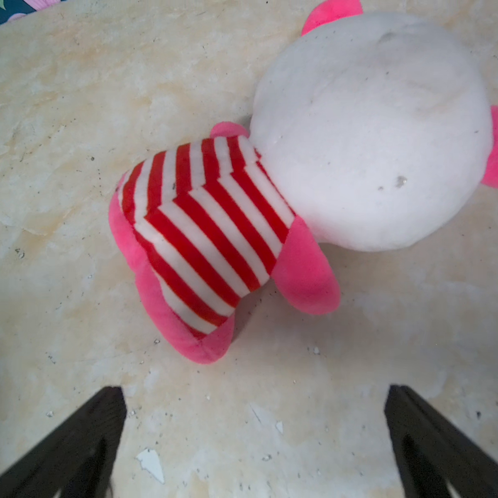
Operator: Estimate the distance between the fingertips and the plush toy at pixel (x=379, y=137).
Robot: 10 cm
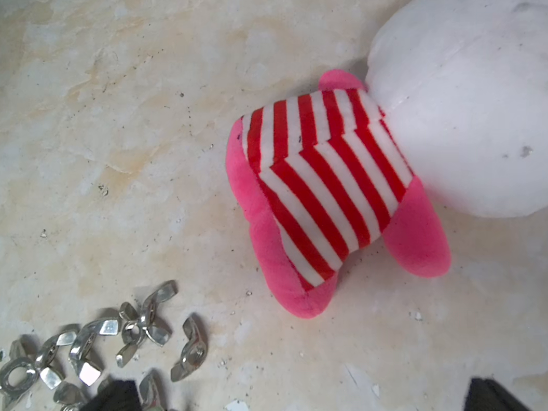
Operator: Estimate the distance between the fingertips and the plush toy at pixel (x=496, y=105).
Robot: 13 cm
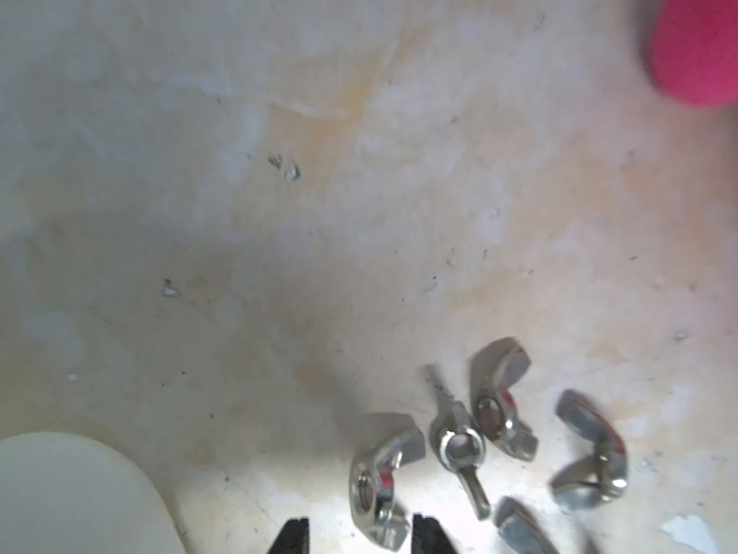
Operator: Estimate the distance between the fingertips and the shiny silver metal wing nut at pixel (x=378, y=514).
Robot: 3 cm
